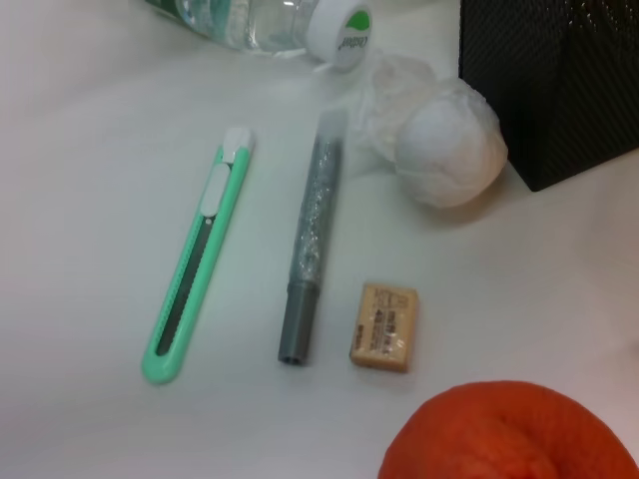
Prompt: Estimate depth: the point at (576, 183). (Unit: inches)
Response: 10.5 inches.

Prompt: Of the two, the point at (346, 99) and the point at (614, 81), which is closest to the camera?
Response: The point at (614, 81).

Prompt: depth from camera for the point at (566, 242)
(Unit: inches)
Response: 10.0 inches.

